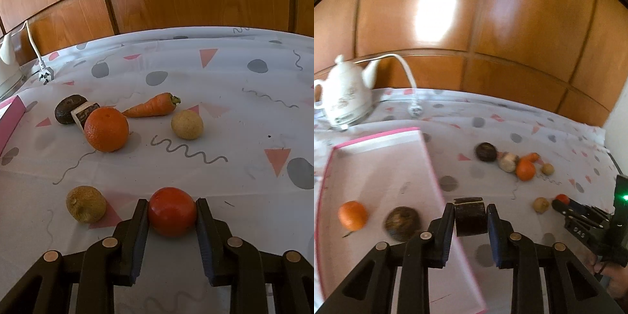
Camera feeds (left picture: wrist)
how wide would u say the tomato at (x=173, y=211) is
Probably around 2.7 centimetres.
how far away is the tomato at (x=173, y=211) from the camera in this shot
10.1 centimetres, roughly.
